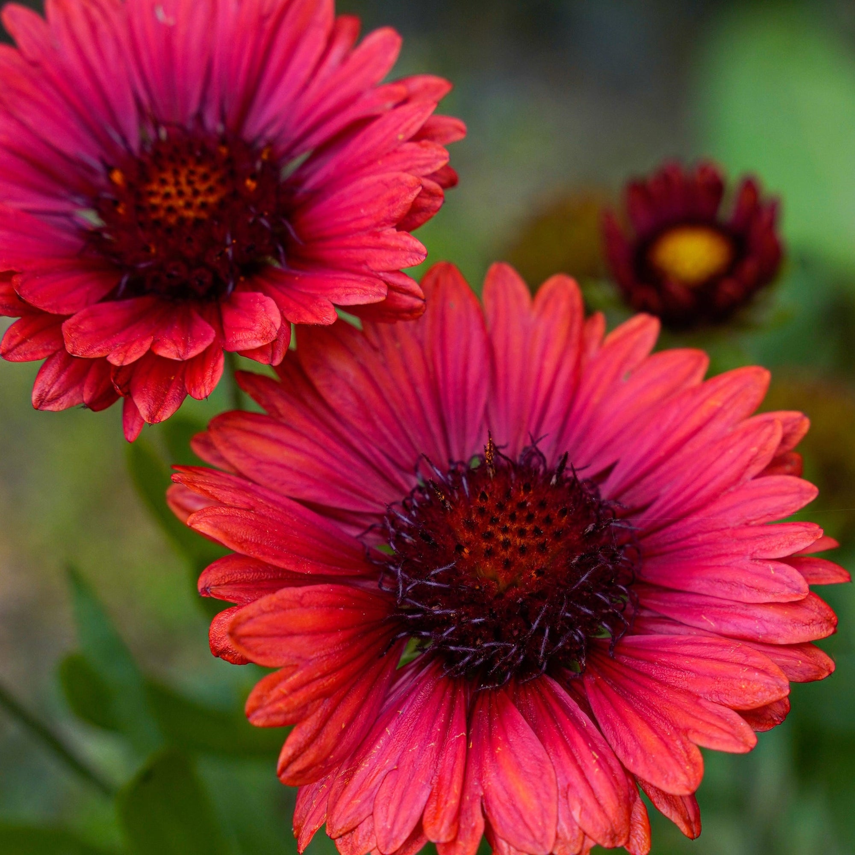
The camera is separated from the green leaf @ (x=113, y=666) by 19.4cm.
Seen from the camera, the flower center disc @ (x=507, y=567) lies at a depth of 16.9cm.
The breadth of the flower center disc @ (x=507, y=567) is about 2.6cm.
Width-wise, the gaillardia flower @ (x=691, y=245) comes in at 2.5cm.
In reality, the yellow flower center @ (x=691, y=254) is 1.2cm wide.
